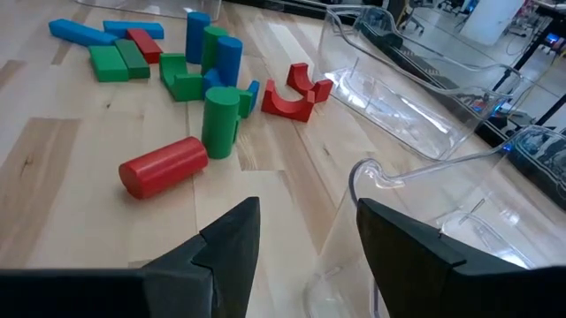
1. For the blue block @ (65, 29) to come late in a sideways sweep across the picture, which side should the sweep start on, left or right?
right
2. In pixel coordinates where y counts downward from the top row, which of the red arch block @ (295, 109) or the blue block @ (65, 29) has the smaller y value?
the blue block
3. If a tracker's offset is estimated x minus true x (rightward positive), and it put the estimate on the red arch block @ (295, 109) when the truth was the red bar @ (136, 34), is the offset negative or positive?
positive
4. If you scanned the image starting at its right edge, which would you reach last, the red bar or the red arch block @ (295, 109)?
the red bar
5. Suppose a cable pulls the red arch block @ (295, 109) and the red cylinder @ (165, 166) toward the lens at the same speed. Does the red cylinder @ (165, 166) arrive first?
yes
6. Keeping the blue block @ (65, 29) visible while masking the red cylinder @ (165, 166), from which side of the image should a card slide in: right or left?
right
